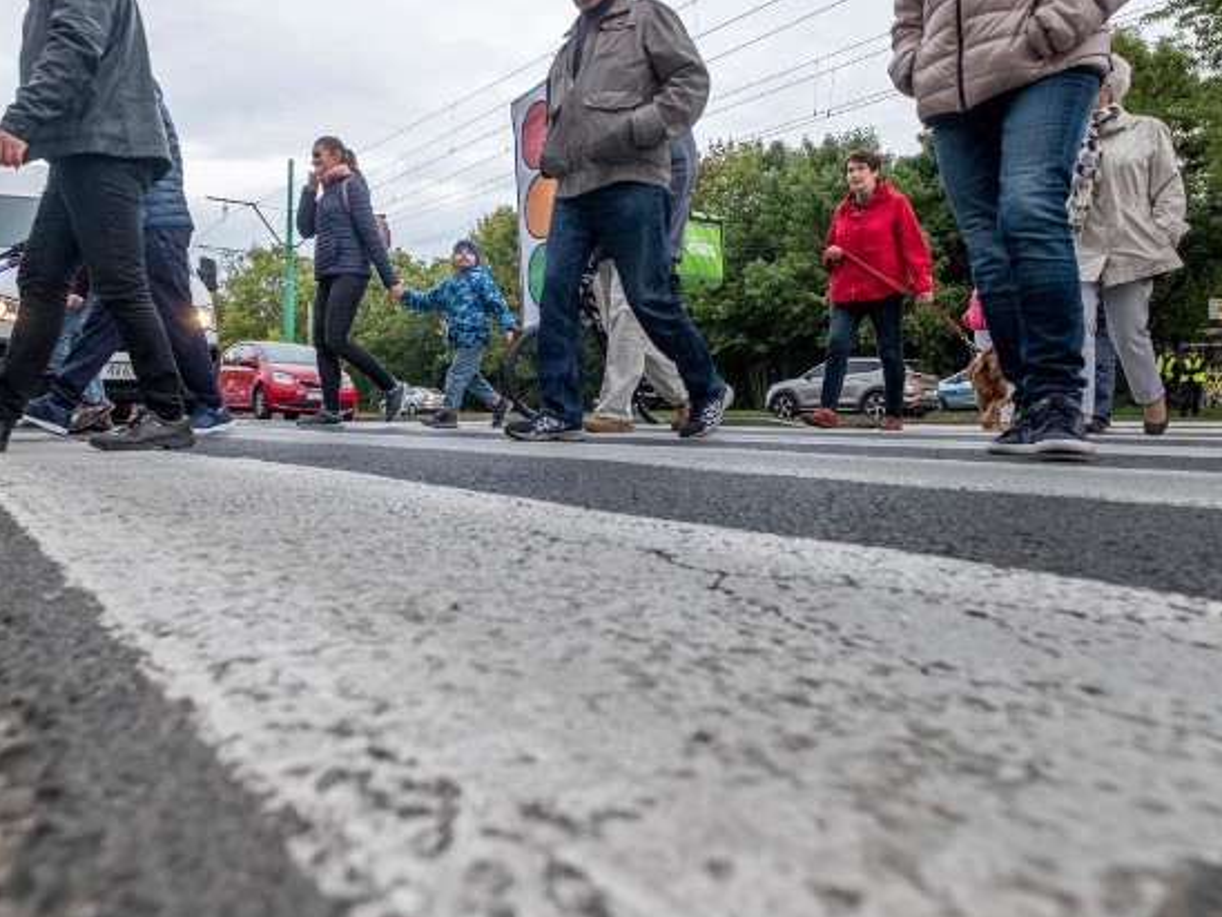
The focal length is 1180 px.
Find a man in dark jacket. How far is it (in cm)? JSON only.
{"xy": [83, 177], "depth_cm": 339.6}
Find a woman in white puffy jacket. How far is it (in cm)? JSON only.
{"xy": [1129, 239], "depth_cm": 454.0}
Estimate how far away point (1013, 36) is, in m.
2.898
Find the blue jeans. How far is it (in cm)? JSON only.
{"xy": [1024, 226], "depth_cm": 290.5}
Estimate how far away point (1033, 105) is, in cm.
292.8
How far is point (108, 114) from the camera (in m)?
3.372
